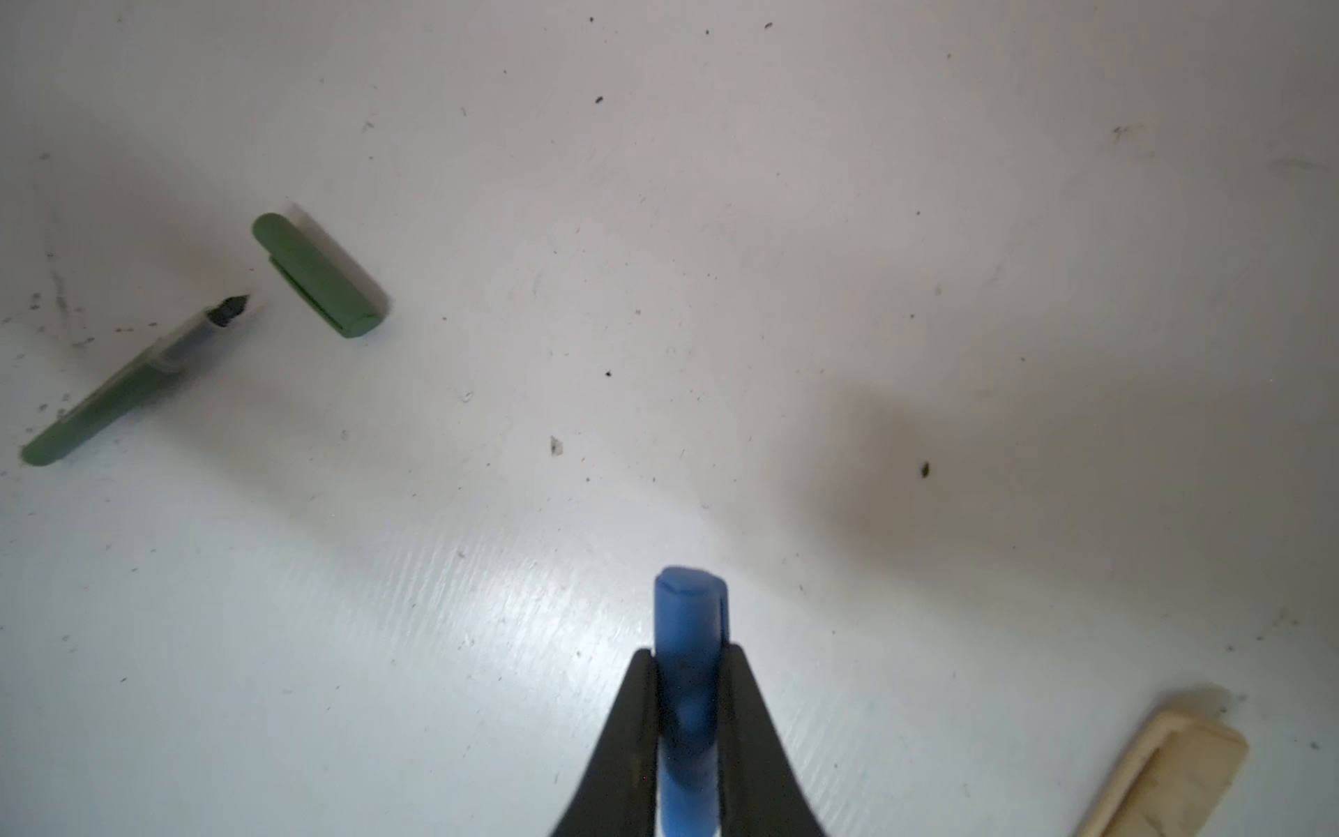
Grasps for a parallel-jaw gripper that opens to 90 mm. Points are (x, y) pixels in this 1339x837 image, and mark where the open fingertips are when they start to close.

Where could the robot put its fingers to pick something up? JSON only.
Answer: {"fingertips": [[294, 325], [355, 239]]}

